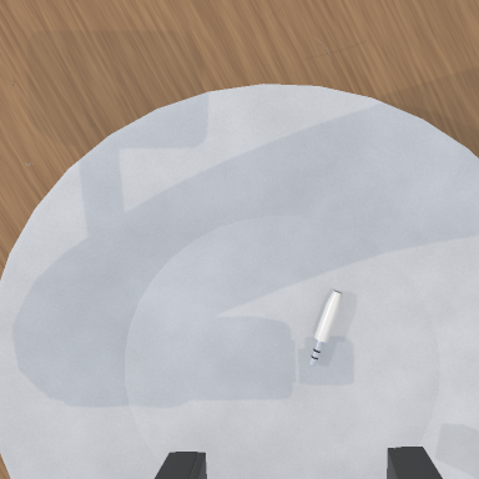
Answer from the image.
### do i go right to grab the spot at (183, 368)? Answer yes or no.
No.

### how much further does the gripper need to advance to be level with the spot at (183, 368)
7.3 centimeters.

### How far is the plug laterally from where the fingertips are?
Right 1.4 centimeters.

